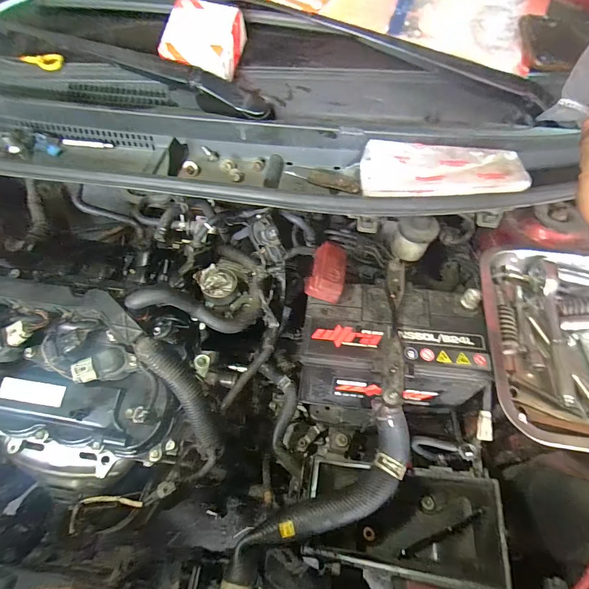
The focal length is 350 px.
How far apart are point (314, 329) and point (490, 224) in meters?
0.259

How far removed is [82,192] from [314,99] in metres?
0.516

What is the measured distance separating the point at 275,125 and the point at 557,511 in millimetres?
694

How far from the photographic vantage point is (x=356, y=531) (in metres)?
0.595

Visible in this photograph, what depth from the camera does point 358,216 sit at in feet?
1.436

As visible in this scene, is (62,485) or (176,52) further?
(62,485)

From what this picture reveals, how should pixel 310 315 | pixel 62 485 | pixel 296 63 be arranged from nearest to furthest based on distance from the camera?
pixel 310 315 < pixel 296 63 < pixel 62 485

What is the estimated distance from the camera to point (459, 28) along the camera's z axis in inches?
18.92

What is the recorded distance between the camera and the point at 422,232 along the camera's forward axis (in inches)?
19.74

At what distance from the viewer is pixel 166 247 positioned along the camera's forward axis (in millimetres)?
704

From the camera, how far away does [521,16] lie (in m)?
0.480

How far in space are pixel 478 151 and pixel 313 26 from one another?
0.284 metres

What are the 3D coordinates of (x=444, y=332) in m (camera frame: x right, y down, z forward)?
(0.192, 0.048, 0.452)

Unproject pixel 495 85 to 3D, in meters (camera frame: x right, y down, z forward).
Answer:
(0.258, -0.269, 0.456)

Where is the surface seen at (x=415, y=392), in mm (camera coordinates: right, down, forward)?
(171, 139, 501)

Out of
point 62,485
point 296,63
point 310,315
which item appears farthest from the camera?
point 62,485

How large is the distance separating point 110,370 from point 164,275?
0.828 feet

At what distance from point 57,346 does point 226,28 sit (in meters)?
0.485

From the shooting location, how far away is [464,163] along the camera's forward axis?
437 mm

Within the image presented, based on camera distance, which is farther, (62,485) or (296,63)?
(62,485)

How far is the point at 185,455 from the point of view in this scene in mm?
601

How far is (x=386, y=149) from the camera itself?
445mm
